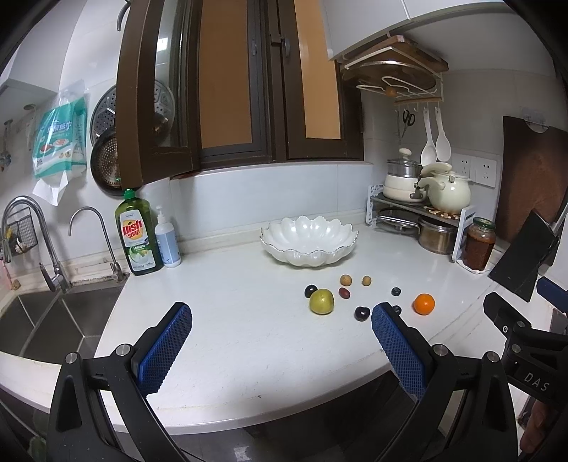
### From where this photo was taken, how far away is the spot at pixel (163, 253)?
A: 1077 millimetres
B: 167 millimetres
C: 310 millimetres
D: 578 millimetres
D

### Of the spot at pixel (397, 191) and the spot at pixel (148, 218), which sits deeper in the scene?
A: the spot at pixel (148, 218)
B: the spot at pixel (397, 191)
B

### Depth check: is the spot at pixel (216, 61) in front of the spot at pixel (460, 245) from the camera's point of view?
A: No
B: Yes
A

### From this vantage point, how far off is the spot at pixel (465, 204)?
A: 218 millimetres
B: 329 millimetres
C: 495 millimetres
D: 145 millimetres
C

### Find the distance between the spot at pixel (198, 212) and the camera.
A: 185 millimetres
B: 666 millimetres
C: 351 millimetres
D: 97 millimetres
B

